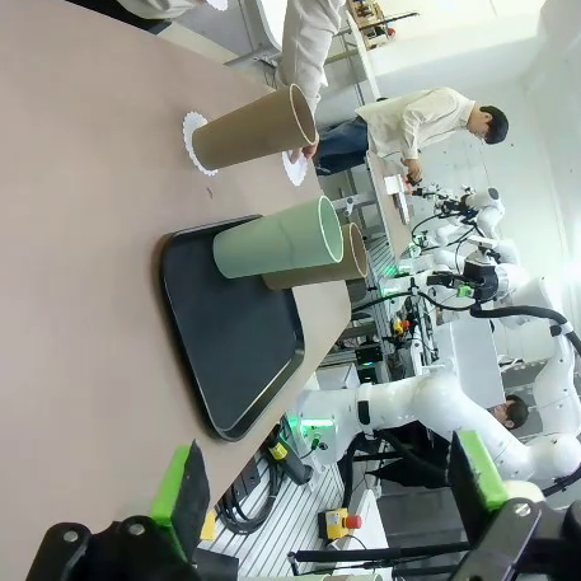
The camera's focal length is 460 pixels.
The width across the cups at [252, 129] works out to 7.2 centimetres.
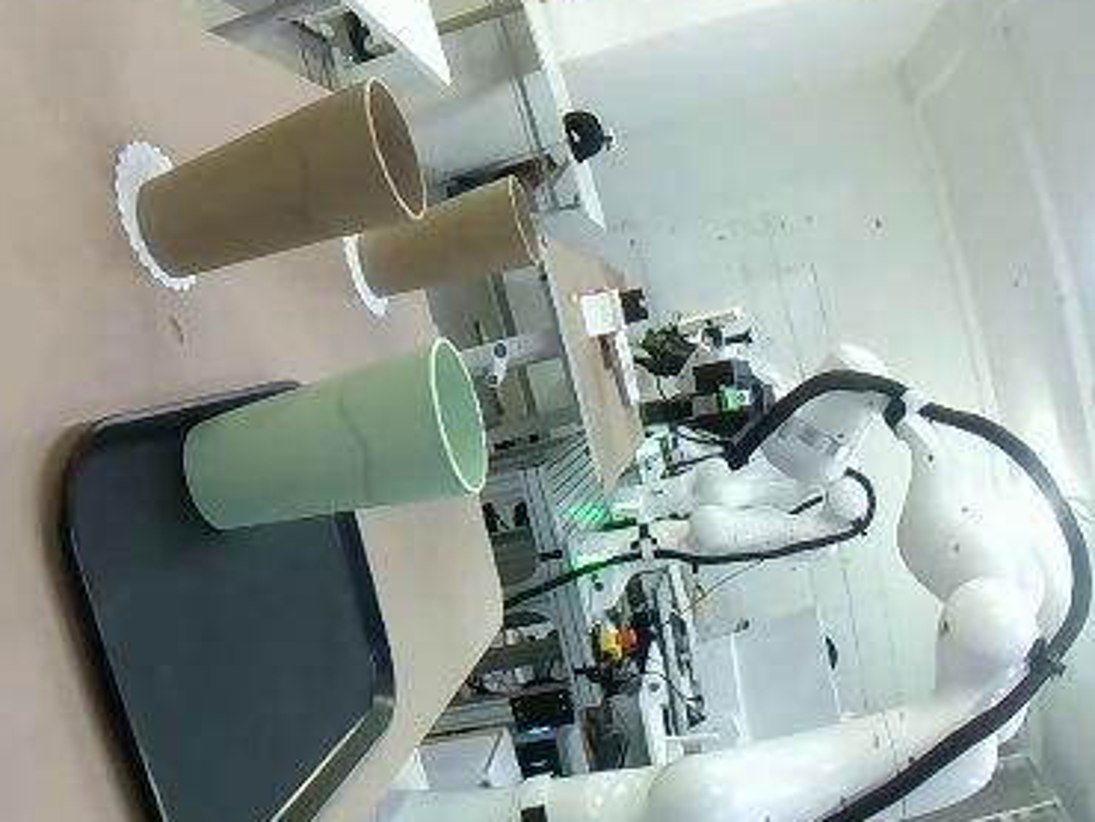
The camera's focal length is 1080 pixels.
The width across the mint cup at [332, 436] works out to 7.0 centimetres.
